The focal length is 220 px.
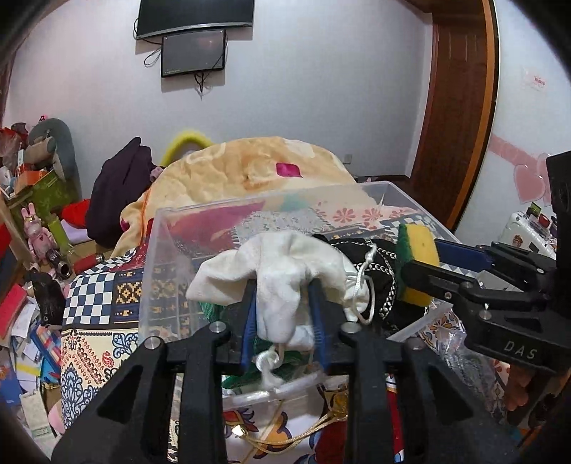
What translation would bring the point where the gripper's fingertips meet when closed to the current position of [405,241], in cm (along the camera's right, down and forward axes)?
(9.3, -2.6, 2.1)

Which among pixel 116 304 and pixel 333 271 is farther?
pixel 116 304

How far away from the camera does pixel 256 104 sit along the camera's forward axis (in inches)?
51.08

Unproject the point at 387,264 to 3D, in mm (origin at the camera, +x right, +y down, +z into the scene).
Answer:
(85, 28, 168)

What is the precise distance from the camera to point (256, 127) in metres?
1.40

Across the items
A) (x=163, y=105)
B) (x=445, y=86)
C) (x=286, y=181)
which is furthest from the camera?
(x=445, y=86)

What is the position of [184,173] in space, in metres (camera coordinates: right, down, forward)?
(-0.340, -0.192, 0.662)

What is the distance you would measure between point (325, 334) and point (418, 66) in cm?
247.6

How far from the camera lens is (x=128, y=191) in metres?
0.58

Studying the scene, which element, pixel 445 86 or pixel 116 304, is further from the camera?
pixel 445 86

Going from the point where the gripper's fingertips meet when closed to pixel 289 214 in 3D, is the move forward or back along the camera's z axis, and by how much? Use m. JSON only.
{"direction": "forward", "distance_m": 0.087}

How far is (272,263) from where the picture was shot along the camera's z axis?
4.14 inches

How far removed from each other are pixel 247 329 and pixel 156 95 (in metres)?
1.52

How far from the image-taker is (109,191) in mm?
555

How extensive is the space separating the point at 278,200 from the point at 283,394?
164 millimetres

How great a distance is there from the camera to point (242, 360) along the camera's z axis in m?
0.07

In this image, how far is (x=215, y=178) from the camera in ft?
2.17

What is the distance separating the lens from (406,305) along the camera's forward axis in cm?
14.3

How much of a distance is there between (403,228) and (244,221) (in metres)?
0.14

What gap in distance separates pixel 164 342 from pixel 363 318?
0.366 feet

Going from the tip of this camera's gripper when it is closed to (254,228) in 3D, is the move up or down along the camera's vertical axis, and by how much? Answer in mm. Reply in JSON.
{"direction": "up", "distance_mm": 36}

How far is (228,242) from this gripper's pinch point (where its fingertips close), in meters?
0.10

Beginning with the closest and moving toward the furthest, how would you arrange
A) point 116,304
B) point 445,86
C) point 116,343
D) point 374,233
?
point 116,343 < point 116,304 < point 374,233 < point 445,86

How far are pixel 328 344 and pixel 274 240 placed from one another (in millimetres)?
66

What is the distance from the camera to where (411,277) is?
0.12 metres

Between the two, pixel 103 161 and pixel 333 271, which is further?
pixel 103 161

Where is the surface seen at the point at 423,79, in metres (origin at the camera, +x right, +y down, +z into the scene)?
(1.394, -1.530, 1.494)
